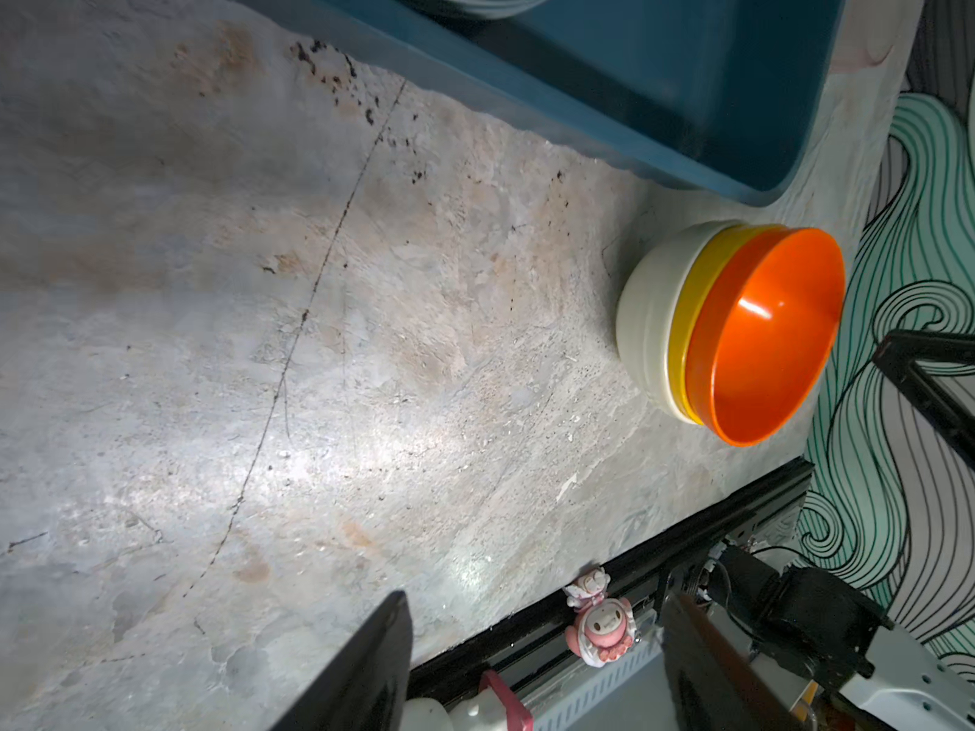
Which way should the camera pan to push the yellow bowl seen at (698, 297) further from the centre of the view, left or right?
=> Left.
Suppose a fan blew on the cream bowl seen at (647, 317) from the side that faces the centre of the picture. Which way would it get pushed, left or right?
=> Right.
